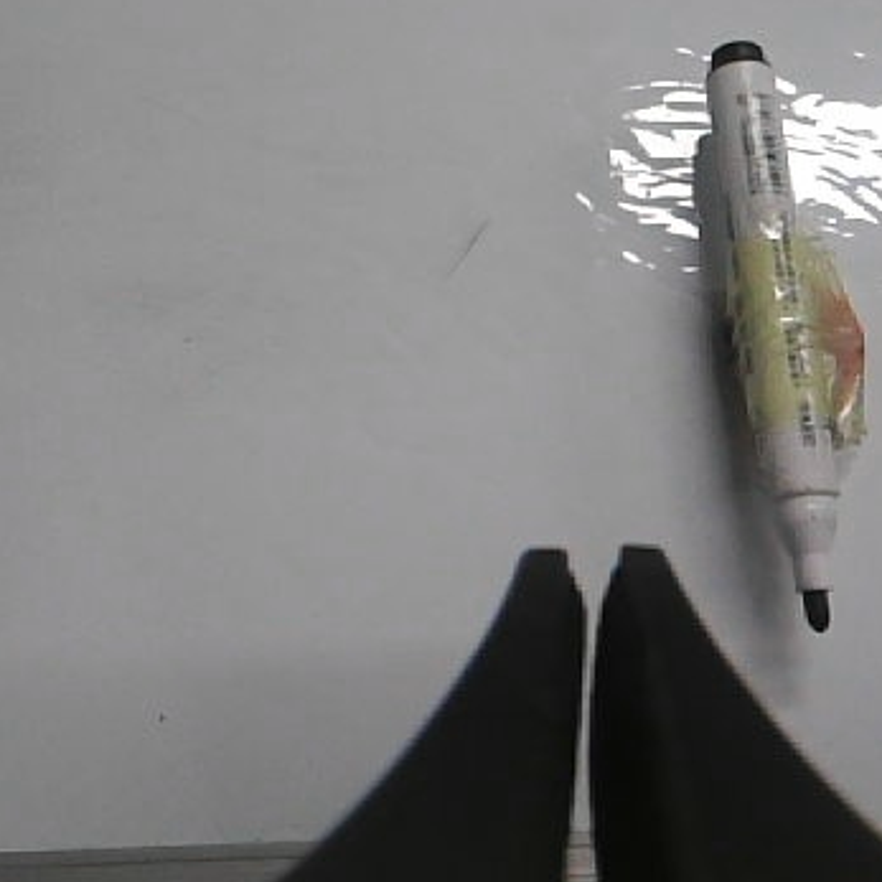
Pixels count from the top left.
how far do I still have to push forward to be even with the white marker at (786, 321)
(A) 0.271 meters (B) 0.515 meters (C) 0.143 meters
(C)

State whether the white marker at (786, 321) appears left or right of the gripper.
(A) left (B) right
(B)

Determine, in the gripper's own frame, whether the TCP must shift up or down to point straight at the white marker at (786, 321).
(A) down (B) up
(A)

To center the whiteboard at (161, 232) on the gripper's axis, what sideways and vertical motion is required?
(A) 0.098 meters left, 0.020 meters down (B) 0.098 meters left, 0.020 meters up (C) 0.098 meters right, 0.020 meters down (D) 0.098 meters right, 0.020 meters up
(A)

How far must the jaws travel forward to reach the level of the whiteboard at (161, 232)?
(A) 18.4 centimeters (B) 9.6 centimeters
(A)

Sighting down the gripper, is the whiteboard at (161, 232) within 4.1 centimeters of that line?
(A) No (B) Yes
(A)

